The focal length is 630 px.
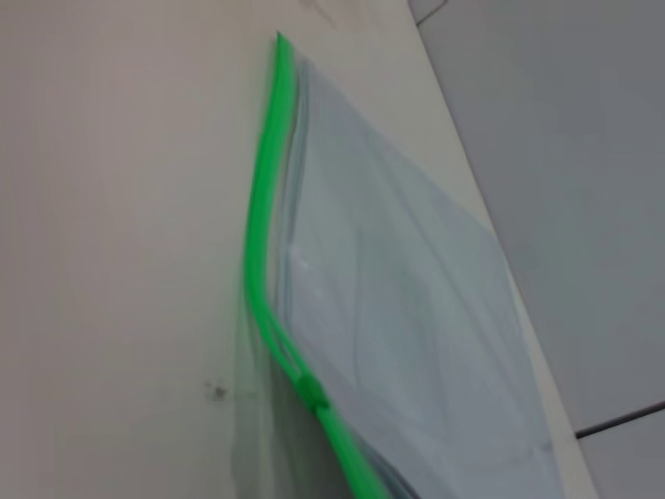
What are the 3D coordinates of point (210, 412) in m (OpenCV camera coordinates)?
(-0.039, 0.049, 0.191)

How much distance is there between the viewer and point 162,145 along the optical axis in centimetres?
23.3

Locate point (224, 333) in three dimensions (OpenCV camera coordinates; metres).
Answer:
(-0.038, 0.028, 0.211)

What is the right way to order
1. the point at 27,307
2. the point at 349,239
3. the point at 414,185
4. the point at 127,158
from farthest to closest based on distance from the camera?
the point at 414,185
the point at 349,239
the point at 127,158
the point at 27,307

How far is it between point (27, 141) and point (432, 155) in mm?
310

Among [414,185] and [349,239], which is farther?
[414,185]

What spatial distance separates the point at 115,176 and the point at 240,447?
96mm

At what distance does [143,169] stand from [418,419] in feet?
0.51

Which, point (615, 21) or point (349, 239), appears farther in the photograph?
point (615, 21)

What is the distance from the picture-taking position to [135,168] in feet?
0.71

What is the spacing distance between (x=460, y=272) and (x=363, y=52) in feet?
0.56

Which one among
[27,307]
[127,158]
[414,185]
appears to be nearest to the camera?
[27,307]

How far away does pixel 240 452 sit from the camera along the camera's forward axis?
193 mm

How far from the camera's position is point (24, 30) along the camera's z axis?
0.682 ft

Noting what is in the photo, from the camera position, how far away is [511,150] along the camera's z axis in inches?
20.30

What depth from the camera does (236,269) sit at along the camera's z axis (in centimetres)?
23.1

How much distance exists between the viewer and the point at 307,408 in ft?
0.73

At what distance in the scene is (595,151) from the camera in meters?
0.47

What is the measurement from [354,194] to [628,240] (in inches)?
8.86

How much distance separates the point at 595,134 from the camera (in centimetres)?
47.4

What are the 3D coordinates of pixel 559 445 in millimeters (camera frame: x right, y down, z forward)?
(135, 120, 390)

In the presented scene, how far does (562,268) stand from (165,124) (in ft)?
1.08

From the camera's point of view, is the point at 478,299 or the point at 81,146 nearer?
the point at 81,146
